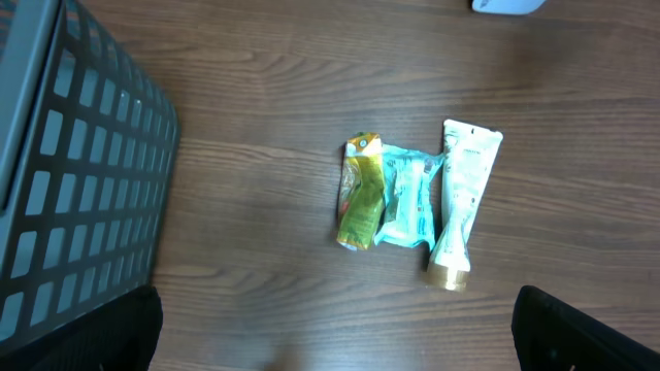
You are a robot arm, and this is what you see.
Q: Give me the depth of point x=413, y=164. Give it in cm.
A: 40.3 cm.
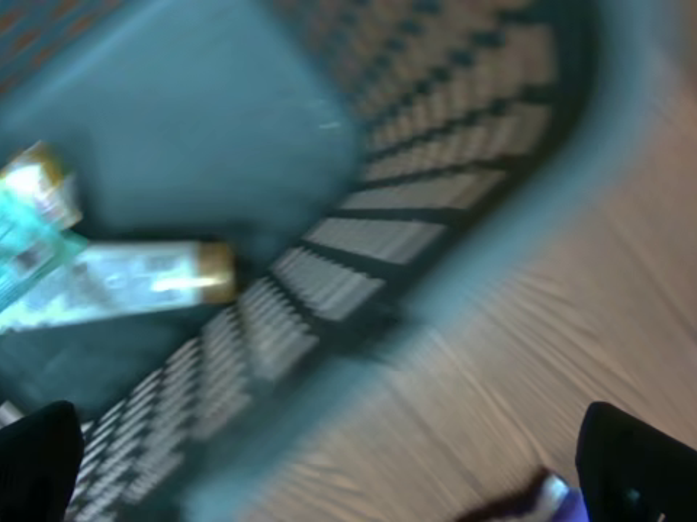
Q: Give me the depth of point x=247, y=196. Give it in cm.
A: 38.9 cm.
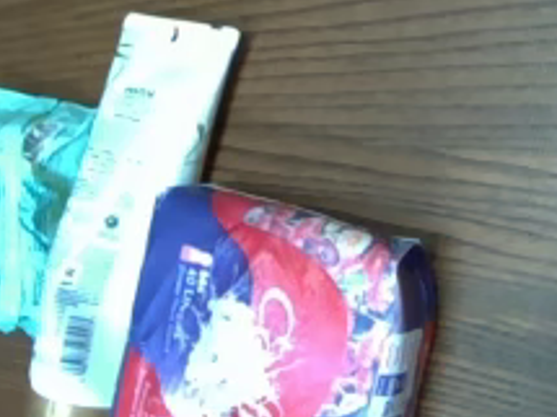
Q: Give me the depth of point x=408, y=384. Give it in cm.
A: 33.8 cm.
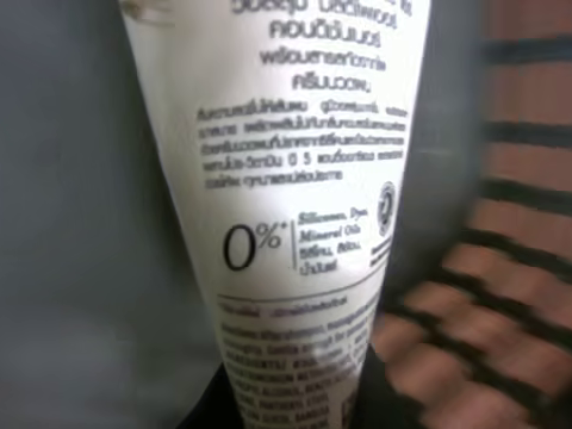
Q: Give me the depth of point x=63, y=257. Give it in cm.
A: 12.4 cm.
